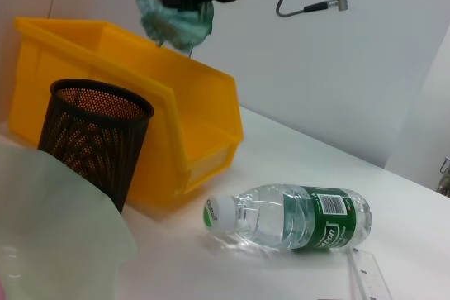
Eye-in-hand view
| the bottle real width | 0.057 m |
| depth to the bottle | 0.453 m |
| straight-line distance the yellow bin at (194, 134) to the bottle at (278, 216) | 0.159 m |
